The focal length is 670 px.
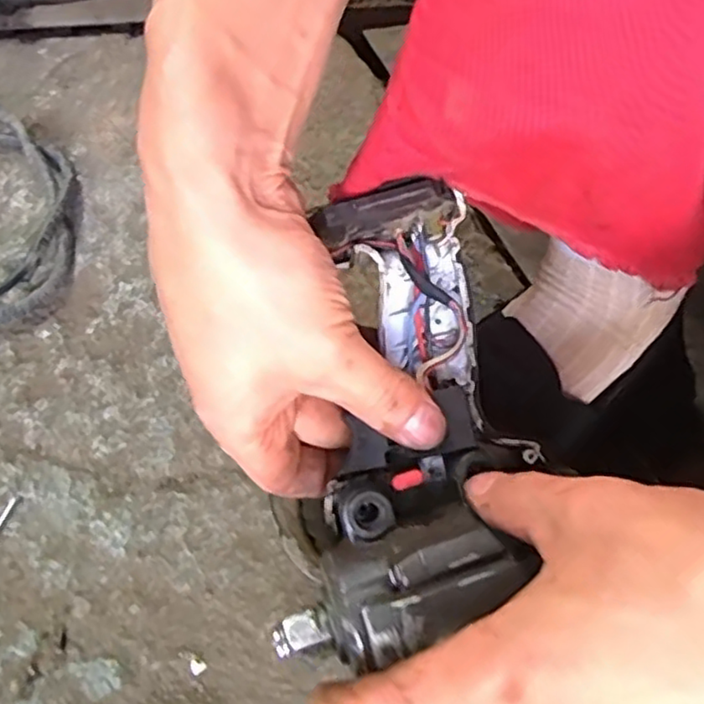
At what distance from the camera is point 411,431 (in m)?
0.267

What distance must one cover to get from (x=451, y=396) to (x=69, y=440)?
214 mm

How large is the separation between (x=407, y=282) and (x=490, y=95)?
0.339ft

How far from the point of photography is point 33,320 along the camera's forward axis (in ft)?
1.354

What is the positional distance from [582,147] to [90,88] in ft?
1.616

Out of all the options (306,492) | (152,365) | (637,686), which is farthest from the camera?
(152,365)

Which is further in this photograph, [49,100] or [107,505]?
[49,100]

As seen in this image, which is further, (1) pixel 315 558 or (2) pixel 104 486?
(2) pixel 104 486

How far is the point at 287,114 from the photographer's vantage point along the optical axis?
0.804 ft

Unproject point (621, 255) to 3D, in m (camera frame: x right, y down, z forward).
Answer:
(0.114, -0.041, 0.283)

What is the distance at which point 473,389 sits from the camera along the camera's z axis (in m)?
0.291

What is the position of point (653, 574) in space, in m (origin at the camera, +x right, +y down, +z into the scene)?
(0.076, 0.056, 0.170)

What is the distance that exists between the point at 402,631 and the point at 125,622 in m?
0.147

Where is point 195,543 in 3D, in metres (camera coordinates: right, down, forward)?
(-0.078, 0.095, 0.334)

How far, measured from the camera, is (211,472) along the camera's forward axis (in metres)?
0.360

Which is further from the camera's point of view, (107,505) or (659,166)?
(107,505)

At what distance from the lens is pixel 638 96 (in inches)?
8.70

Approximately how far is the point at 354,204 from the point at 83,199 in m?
0.296

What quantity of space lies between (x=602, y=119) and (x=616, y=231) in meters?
0.062

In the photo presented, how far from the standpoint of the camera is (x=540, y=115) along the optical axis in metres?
0.221

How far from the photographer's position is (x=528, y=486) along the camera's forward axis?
22.8 cm

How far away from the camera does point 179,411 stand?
0.380 m

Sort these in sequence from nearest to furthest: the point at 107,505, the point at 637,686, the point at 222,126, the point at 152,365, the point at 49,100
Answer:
the point at 637,686 → the point at 222,126 → the point at 107,505 → the point at 152,365 → the point at 49,100
